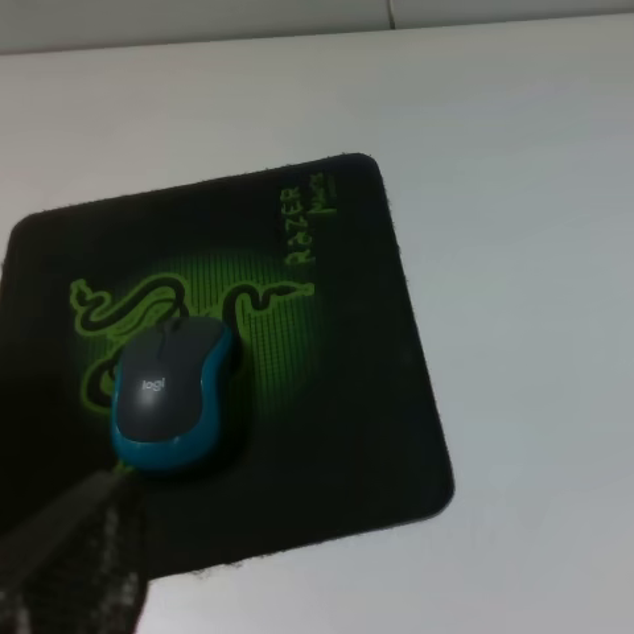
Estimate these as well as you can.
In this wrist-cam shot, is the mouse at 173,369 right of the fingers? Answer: no
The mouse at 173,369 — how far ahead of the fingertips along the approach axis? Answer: roughly 10.4 in
